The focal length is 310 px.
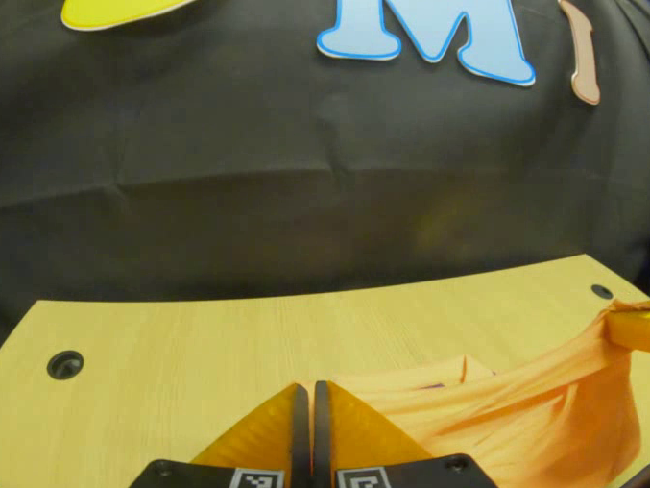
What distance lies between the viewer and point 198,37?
0.951 ft

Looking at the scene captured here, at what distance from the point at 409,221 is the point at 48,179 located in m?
0.573

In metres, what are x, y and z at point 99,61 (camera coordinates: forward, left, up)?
(0.265, 0.310, 0.295)

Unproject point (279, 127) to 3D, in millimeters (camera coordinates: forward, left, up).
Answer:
(368, 57, 171)

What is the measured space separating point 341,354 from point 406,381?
0.083 meters

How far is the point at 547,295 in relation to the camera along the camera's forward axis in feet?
1.384

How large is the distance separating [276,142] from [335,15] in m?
0.227

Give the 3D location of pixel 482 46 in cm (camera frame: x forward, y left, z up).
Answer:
(33.4, -25.0, 34.5)

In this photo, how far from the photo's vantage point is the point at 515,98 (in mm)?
380

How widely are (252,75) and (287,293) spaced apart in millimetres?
366

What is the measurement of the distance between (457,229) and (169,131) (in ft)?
1.520

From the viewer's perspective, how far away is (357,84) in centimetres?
36.3

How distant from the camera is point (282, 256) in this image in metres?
0.447

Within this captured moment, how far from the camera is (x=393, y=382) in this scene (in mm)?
279

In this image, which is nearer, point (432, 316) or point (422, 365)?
point (422, 365)

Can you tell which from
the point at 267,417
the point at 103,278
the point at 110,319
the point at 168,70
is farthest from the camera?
the point at 103,278

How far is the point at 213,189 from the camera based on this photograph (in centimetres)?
38.7

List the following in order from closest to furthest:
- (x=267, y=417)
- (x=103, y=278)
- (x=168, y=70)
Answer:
(x=267, y=417) → (x=168, y=70) → (x=103, y=278)

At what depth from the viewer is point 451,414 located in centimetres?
22.6

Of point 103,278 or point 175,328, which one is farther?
point 103,278

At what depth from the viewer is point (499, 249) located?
509 millimetres

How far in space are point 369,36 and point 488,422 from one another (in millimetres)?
528

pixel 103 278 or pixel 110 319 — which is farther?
pixel 103 278
